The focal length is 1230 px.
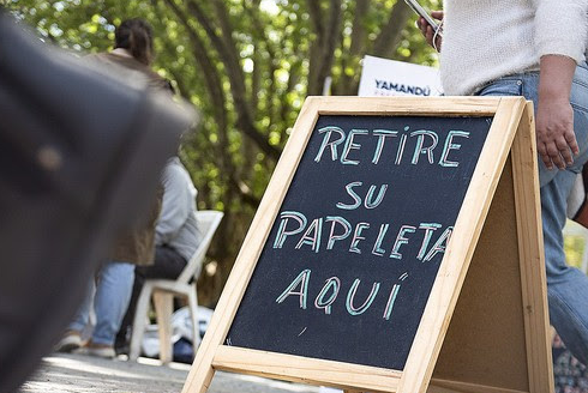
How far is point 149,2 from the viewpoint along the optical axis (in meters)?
17.3

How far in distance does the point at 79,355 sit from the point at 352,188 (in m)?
5.10

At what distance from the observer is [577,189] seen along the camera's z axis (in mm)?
4591

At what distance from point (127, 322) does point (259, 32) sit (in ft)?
22.8

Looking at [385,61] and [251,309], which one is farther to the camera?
[385,61]

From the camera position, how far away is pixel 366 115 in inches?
163

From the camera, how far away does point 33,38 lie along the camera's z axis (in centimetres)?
191

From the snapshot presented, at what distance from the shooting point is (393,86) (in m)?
7.57

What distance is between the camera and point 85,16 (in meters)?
16.6

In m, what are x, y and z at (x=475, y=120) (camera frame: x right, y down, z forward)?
(0.58, -0.24, 3.92)

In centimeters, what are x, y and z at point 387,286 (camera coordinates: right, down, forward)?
(28, 28, 373)

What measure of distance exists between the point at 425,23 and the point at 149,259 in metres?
4.41

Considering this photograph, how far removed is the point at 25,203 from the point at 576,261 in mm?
34024

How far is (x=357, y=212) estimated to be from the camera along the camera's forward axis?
12.9ft

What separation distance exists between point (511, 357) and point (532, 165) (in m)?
0.70

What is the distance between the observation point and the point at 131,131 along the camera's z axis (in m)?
1.85

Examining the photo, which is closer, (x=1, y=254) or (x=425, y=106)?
(x=1, y=254)

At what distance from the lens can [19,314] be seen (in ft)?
5.69

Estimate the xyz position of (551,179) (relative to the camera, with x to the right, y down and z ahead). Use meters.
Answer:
(0.88, -0.06, 4.22)

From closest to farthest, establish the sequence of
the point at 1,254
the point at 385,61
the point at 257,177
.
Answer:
the point at 1,254, the point at 385,61, the point at 257,177

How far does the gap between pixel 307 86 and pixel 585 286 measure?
943 centimetres

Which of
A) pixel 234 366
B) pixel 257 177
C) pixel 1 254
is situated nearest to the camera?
pixel 1 254

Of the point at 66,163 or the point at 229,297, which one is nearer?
the point at 66,163
